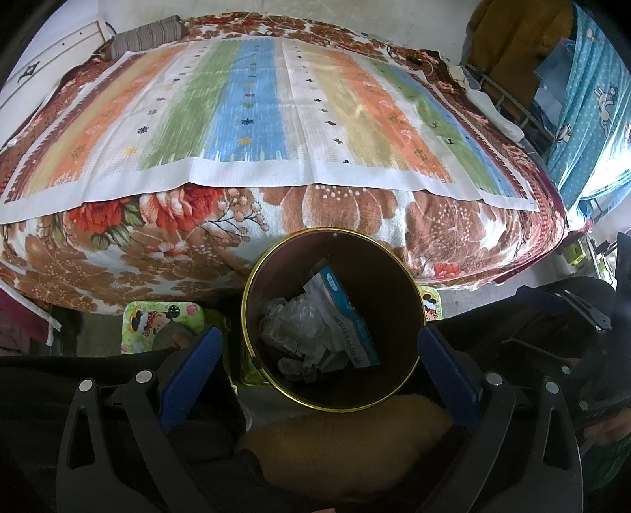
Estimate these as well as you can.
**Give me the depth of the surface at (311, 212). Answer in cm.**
31.5 cm

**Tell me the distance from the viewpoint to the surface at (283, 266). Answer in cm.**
36.3 cm

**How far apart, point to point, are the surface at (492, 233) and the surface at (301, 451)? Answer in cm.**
53.6 cm

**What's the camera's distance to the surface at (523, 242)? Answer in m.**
0.478 m

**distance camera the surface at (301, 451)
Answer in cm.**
23.3 cm

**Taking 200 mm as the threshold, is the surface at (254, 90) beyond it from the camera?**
yes

